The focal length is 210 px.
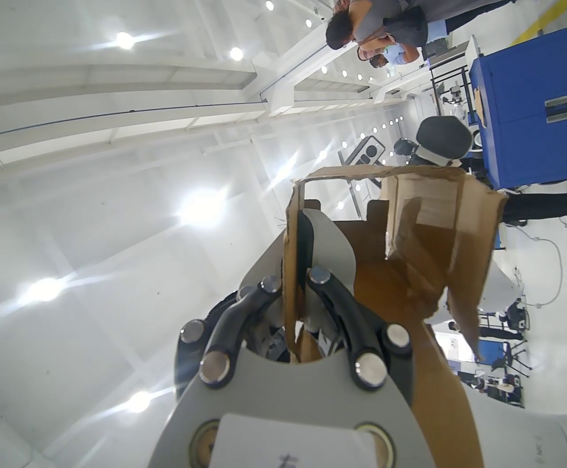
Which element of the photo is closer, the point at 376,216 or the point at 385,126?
the point at 376,216

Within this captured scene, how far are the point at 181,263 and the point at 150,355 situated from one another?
1519 millimetres

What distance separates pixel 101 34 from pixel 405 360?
15.746 ft

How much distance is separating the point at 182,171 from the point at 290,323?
4.37 metres

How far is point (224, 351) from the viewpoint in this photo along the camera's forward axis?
0.06 meters

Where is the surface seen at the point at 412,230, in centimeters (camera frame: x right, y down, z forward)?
(7.9, 0.7, 14.6)

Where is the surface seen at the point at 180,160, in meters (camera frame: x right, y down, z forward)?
(-2.134, -1.113, 3.815)

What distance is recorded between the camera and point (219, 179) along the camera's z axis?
165.33 inches

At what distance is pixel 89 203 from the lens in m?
2.93

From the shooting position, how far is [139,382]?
9.745ft

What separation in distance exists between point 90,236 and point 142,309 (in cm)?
136.2

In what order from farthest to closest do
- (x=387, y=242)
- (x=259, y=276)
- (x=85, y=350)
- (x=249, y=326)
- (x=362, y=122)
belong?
(x=362, y=122)
(x=85, y=350)
(x=387, y=242)
(x=259, y=276)
(x=249, y=326)

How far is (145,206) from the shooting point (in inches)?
133.09

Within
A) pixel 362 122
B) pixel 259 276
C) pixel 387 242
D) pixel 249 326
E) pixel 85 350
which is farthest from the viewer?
pixel 362 122

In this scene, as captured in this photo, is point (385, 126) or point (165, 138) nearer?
point (165, 138)

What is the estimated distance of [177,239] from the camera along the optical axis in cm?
362.0

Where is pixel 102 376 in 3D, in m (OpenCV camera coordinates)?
(-2.896, 2.323, 2.723)

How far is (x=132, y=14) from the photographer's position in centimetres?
290.9

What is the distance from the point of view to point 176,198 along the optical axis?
369.3cm

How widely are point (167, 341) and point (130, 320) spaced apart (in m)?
0.68

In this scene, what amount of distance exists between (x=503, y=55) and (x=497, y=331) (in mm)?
4890

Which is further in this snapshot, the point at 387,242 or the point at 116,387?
the point at 116,387

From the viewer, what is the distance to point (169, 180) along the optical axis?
3654 millimetres
